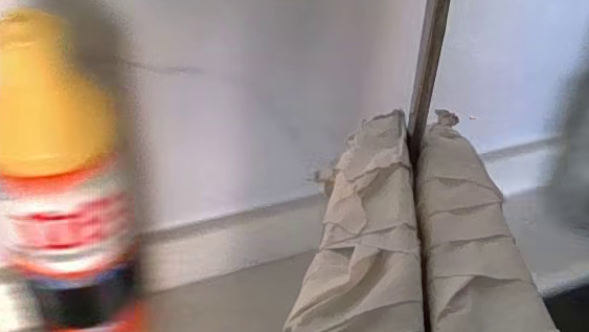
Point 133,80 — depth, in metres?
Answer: 0.386
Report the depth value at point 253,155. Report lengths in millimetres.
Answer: 455
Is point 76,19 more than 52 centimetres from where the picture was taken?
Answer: no
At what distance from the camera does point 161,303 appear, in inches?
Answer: 18.9
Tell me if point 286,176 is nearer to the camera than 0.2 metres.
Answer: no
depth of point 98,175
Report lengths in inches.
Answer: 11.1
